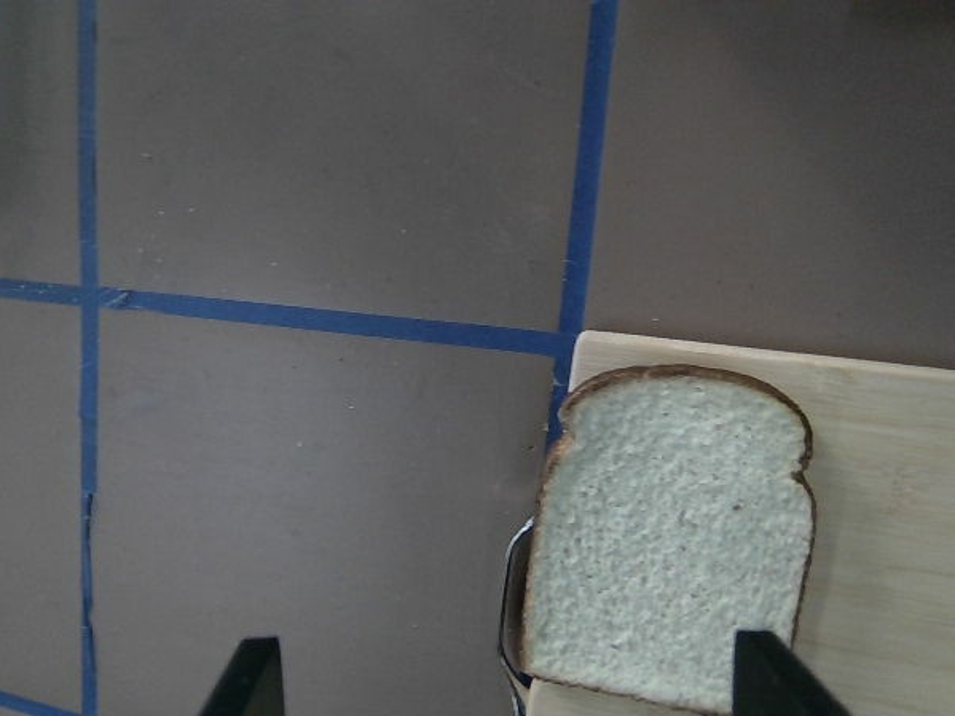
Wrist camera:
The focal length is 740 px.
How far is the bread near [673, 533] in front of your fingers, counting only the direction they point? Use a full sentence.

In the gripper's forward direction, the gap from the tips to the bread near [673, 533] measures 4.9 inches.

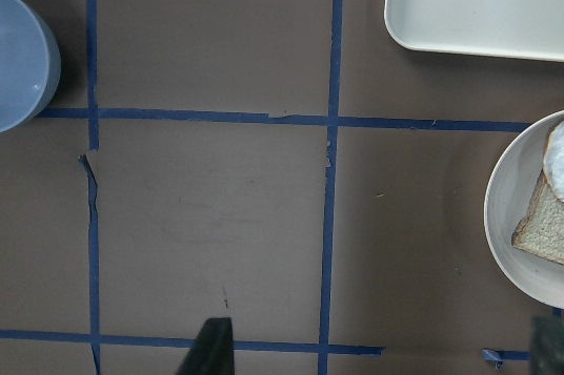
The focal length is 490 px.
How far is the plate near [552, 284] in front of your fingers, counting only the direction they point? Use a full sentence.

In the gripper's forward direction, the gap from the tips to the plate near [552, 284] measures 12.5 inches.

